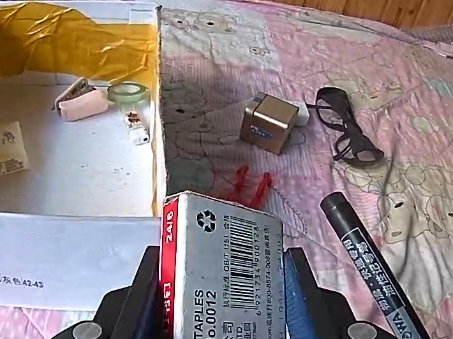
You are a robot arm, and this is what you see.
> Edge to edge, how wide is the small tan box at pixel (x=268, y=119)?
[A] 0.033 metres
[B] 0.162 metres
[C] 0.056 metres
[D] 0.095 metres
C
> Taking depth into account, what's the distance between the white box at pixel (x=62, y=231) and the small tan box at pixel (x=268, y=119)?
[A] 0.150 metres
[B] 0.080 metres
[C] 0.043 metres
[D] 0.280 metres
D
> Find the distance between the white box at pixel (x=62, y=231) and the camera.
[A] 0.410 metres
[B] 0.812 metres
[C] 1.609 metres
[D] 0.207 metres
D
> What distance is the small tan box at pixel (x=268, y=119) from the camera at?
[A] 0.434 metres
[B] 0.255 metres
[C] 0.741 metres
A
